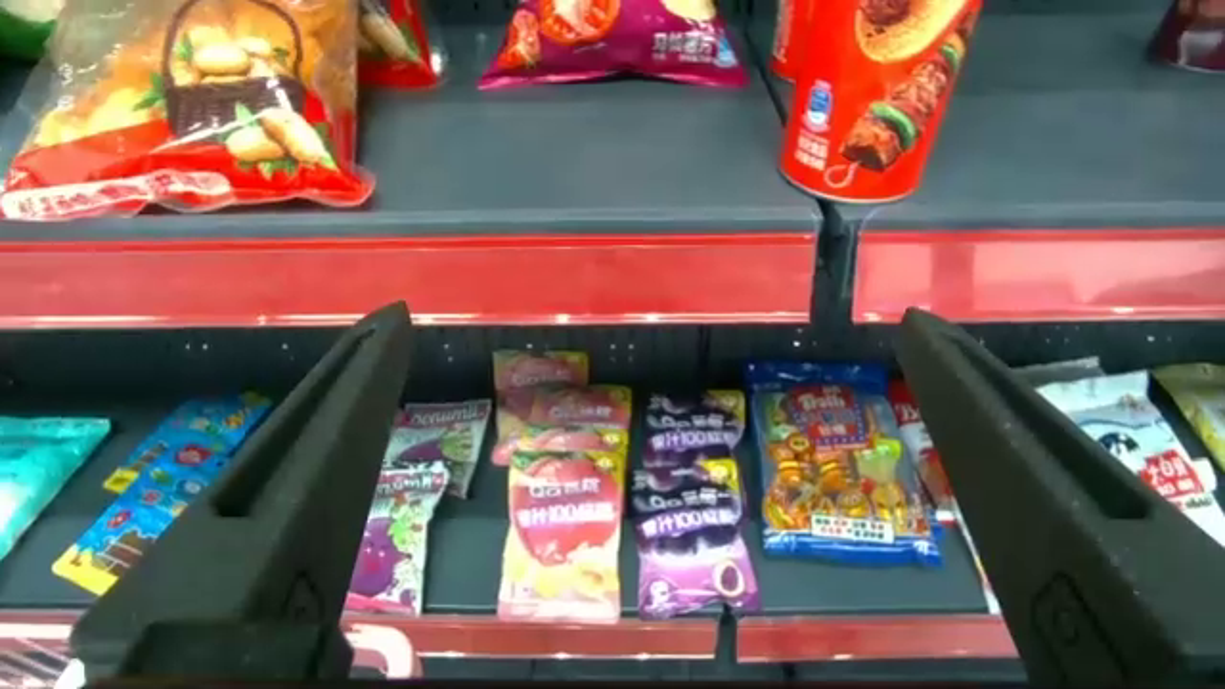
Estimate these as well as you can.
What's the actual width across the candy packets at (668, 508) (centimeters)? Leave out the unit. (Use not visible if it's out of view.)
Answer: 11.1
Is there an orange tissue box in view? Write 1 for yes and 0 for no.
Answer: 0
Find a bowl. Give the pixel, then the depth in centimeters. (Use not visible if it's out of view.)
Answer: not visible
